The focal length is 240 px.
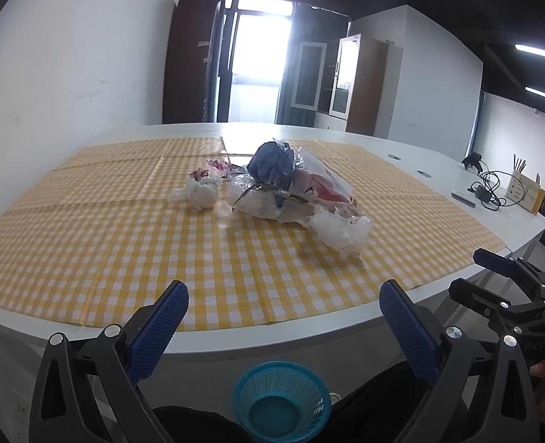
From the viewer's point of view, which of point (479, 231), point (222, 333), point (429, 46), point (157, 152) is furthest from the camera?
point (429, 46)

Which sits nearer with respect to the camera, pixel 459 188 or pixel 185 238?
pixel 185 238

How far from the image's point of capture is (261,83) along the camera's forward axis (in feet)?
10.454

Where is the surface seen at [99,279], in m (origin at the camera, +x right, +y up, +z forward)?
(-0.201, -0.067, 0.214)

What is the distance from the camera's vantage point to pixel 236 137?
33.31 inches

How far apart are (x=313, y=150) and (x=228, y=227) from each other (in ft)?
1.849

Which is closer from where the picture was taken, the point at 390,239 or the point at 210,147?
the point at 390,239

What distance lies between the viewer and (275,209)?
36.0 centimetres

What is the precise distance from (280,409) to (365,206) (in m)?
0.765

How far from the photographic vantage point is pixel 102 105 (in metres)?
0.841

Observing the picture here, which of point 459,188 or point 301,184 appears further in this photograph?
point 459,188

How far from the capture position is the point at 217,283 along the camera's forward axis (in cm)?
24.3

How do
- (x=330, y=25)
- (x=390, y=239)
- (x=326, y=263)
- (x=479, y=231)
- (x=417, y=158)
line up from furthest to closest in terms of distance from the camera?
(x=330, y=25)
(x=417, y=158)
(x=479, y=231)
(x=390, y=239)
(x=326, y=263)

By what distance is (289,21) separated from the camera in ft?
8.479

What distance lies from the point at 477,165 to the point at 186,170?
172.7cm

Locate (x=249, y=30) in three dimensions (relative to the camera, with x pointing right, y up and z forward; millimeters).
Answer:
(-380, 2806, 2635)

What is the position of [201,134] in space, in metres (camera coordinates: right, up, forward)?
(-0.288, 0.348, 0.871)

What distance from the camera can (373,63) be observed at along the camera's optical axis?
2.063 metres

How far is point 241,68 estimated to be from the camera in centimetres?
299.4

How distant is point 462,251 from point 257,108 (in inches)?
142.37

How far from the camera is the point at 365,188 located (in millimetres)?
531

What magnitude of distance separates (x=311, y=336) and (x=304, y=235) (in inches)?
6.62

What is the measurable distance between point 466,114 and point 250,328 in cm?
389.6
